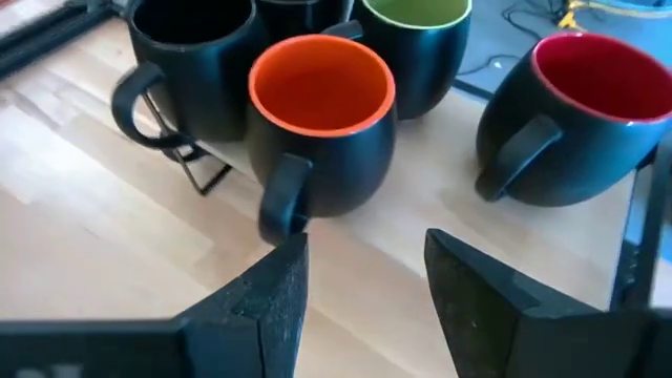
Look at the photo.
Input: Which edge should a side-to-side scan start from, left or right, if the orange-red-lined mug near (x=322, y=113) is meant to come after the black mug near (x=574, y=121)?
A) right
B) left
Output: A) right
Input: If the photo is rotated 180 degrees, on which side of the handle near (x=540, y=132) does the orange-red-lined mug near (x=322, y=113) appear, left or right?
A) left
B) right
Output: B) right
Input: After giving the photo a quarter turn to the right, is the gripper below or above the handle?
A) below
B) above
Output: B) above
